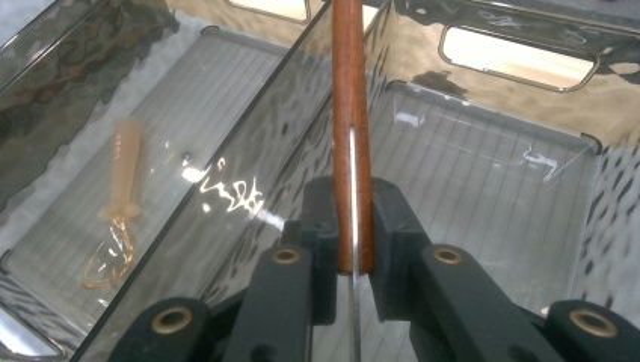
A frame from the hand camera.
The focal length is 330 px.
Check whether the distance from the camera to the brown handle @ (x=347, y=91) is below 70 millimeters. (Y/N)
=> N
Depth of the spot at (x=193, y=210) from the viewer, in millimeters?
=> approx. 150 millimeters
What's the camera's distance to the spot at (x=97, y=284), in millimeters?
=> approx. 211 millimeters
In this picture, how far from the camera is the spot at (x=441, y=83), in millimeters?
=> approx. 240 millimeters
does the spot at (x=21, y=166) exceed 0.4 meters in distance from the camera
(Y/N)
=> N
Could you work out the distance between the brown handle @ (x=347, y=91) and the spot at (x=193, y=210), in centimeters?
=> approx. 9.5 centimeters
